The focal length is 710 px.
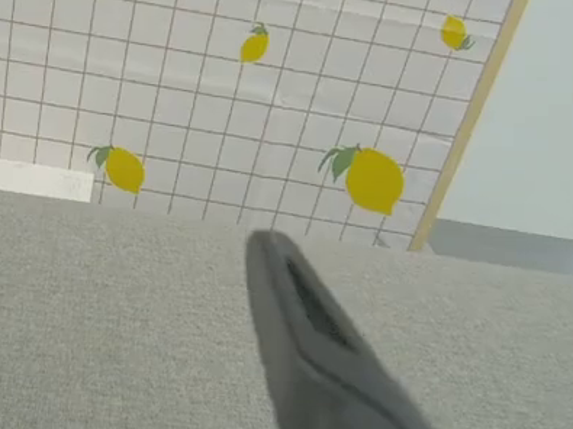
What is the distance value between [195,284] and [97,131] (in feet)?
1.92

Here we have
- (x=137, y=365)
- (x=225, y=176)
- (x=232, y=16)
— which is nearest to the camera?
(x=137, y=365)

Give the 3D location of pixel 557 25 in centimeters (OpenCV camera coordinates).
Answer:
(37.6, -27.5, 115.2)

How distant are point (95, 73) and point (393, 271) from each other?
0.55 meters

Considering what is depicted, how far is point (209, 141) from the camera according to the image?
94.2 centimetres

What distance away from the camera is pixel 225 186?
97.9 centimetres

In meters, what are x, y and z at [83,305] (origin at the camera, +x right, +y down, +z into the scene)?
(-0.095, 0.043, 0.327)

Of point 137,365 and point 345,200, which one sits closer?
point 137,365

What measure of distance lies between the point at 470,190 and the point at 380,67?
0.40 meters

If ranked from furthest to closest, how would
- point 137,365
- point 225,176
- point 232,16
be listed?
point 225,176, point 232,16, point 137,365

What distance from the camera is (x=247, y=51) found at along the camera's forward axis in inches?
35.17

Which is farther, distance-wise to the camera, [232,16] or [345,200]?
[345,200]

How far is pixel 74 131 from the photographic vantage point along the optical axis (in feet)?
2.96

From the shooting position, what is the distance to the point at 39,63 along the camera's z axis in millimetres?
847

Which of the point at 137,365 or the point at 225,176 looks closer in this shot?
the point at 137,365

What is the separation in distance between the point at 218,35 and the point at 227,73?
0.164ft

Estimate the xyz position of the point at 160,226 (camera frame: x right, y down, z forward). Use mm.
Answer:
(-77, 7, 436)

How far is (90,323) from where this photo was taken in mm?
316

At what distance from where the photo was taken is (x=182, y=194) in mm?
973

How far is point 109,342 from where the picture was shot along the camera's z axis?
0.31 meters

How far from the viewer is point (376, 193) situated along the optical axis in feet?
3.36

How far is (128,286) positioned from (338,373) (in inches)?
11.19

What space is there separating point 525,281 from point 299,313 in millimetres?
439
